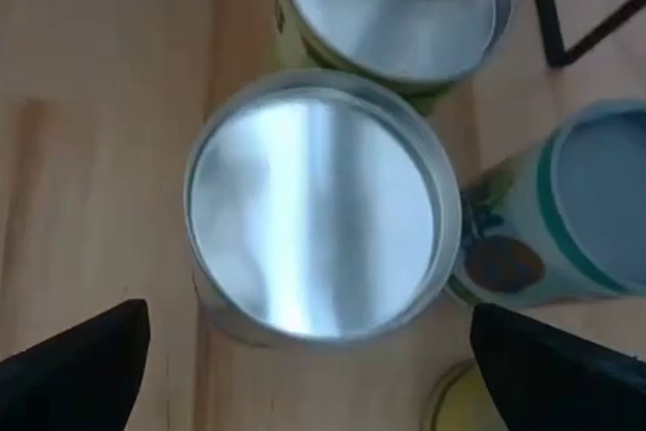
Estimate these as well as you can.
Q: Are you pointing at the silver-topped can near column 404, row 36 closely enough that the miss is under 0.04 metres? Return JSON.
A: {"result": false}
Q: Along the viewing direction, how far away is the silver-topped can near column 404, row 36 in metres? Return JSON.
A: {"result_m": 0.12}
